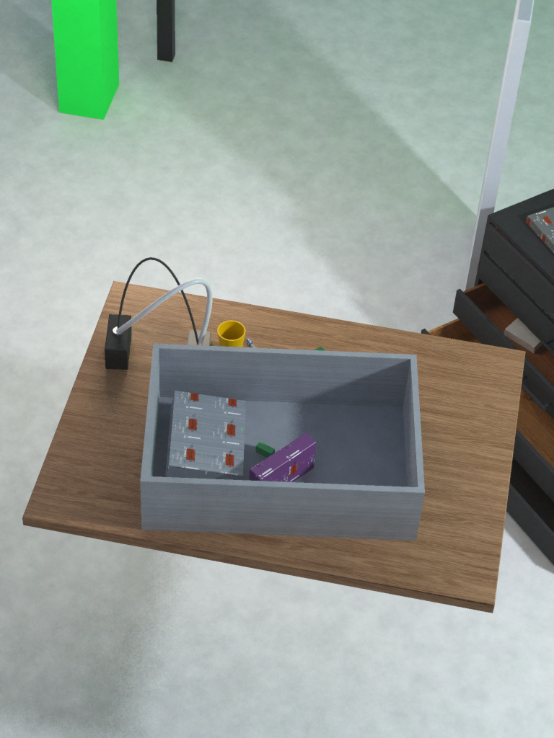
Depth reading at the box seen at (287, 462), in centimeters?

347 centimeters

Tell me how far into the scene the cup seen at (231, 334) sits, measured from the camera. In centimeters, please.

379 centimeters

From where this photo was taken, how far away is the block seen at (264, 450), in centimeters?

358 centimeters

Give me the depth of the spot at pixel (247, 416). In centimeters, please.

368 centimeters

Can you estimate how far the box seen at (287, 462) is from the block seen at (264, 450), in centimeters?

12 centimeters

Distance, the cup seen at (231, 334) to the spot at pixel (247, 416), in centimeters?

23 centimeters

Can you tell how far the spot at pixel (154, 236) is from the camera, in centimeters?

515 centimeters

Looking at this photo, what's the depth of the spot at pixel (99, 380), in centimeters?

373 centimeters

